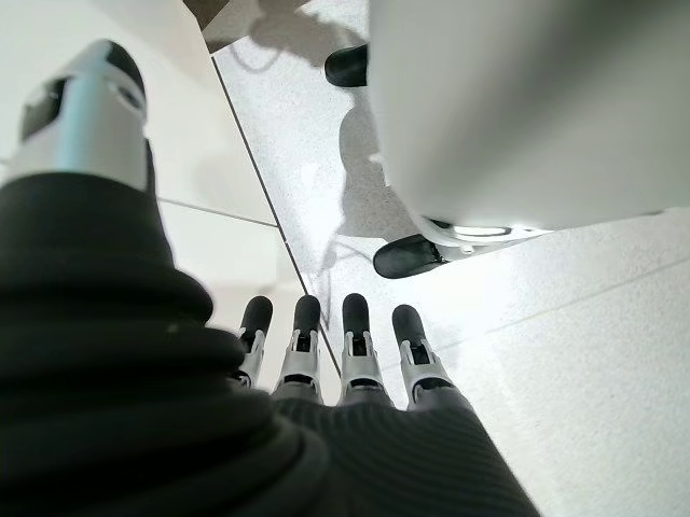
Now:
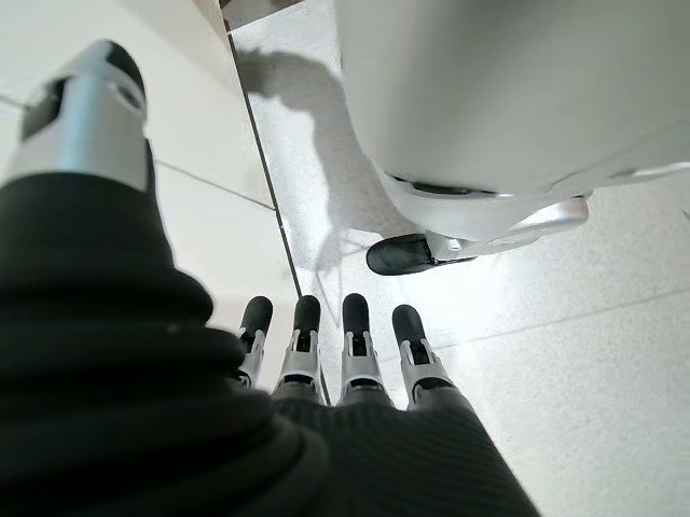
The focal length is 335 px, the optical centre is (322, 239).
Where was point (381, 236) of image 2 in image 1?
[384, 240]
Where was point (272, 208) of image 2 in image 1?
[274, 225]
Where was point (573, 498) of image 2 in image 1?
[605, 474]
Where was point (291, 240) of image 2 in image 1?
[295, 252]
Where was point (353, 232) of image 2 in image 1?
[356, 239]
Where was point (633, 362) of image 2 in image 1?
[647, 334]
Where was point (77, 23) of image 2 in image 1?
hidden
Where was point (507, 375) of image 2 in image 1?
[526, 362]
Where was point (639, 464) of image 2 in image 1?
[665, 433]
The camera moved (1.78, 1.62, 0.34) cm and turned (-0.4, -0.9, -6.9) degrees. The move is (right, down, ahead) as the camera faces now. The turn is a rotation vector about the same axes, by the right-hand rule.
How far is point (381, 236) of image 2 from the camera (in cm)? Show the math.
Match in image 1: (384, 240)
Lens distortion: small
Corrected for the turn = (384, 240) rotated by (0.4, 0.9, 6.9) degrees = (389, 245)
Disparity in y = 245 - 236 = 9 px, too small to triangulate
Estimated depth ≈ 58.1 cm
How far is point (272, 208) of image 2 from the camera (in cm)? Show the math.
Match in image 1: (274, 225)
Lens distortion: small
Corrected for the turn = (274, 225) rotated by (0.4, 0.9, 6.9) degrees = (281, 217)
Disparity in x = 281 - 272 = 9 px, too small to triangulate
Estimated depth ≈ 52.5 cm
